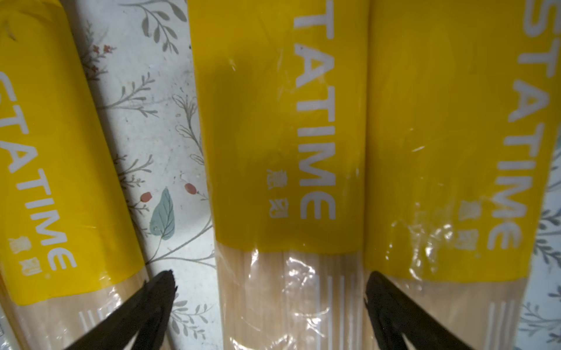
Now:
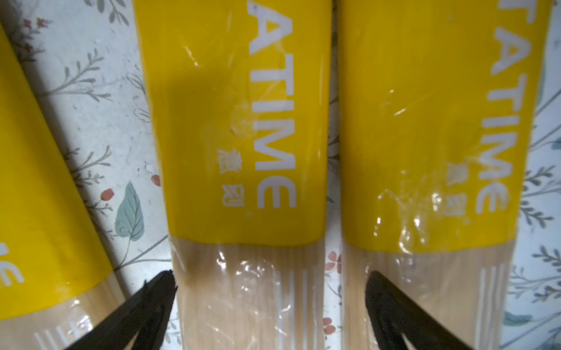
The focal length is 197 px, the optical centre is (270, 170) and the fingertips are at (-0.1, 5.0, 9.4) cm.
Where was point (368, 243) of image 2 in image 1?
[380, 265]
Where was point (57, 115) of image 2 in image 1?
[112, 126]
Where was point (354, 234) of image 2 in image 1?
[369, 256]
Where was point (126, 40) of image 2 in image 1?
[175, 66]
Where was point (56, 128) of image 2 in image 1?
[110, 136]
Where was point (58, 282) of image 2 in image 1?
[103, 271]
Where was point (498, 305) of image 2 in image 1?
[507, 340]
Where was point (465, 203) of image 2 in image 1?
[477, 238]
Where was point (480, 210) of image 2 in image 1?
[492, 246]
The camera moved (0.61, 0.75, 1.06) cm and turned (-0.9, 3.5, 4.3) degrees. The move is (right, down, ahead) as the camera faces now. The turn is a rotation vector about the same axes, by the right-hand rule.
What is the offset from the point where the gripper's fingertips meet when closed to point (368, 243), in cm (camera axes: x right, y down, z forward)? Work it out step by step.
In image 1: (380, 265)
Lens distortion: small
Corrected for the turn = (380, 265) rotated by (0.9, -3.5, -4.3) degrees = (370, 251)
Parallax in y = 251 - 243 = 8 px, too small to triangulate
Depth by eye ~ 9.4 cm
Right of the camera ~ 4.7 cm
Down from the camera ~ 3.3 cm
Offset = (right, down, depth) - fingertips = (4.7, 3.3, 9.4) - (-0.1, 5.0, 9.4) = (4.8, -1.7, 0.0) cm
Is that point where the fingertips would close? maybe
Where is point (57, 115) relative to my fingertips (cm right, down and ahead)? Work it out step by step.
In image 1: (112, 126)
Lens distortion: small
Corrected for the turn = (112, 126) rotated by (0.9, -3.5, -4.3) degrees = (87, 133)
Parallax in x = 87 - 57 = 30 px
Pixels from centre = 87 - 270 = -183 px
Depth = (focal length * move right - pixels from centre * move ahead) / parallax = (197 * 0.61 - (-183) * 1.06) / 30 = (120.17 - (-193.98)) / 30 = 314.15 / 30 = 10.5 cm
Right of the camera = (x - centre x) * depth / focal length = (57 - 270) * 10.5 / 197 = -11.4 cm
Down from the camera = (y - centre y) * depth / focal length = (115 - 170) * 10.5 / 197 = -2.9 cm
Offset = (right, down, depth) - fingertips = (-11.4, -2.9, 10.5) - (-0.1, 5.0, 9.4) = (-11.3, -7.9, 1.1) cm
Is that point where the fingertips would close? no
